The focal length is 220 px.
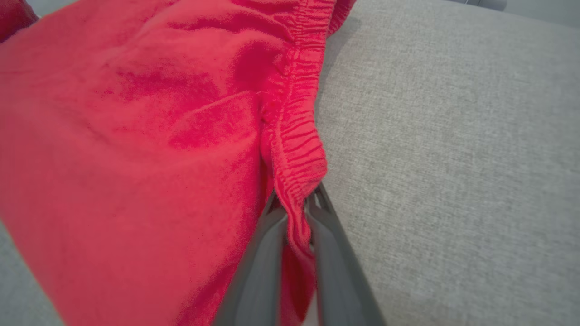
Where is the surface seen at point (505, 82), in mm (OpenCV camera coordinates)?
(138, -51, 137)

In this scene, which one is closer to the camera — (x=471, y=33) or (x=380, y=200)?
(x=380, y=200)

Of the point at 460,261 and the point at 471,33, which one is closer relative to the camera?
the point at 460,261

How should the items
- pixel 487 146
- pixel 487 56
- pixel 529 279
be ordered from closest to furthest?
pixel 529 279 < pixel 487 146 < pixel 487 56

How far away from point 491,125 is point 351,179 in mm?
87

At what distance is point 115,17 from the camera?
14.9 cm

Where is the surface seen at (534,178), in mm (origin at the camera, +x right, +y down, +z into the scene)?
(125, 9, 109)

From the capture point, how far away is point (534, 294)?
9.0cm

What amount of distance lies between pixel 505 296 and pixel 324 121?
118 mm

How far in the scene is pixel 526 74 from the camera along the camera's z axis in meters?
0.139

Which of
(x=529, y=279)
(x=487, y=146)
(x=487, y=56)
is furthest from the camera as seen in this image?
(x=487, y=56)

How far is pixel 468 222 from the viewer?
0.342 ft

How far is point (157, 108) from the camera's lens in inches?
4.67

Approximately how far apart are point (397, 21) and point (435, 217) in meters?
0.154

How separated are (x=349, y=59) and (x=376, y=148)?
7.3 centimetres

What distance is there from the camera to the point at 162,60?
0.112 metres

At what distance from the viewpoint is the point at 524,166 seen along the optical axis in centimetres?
11.2

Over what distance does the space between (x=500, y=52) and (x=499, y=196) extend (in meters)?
0.113

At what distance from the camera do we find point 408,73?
147mm

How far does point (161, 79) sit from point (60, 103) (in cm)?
7.2

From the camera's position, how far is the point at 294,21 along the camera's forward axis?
12.0 cm

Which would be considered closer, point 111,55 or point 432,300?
point 432,300

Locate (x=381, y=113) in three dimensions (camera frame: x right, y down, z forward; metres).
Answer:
(0.055, -0.029, 0.134)
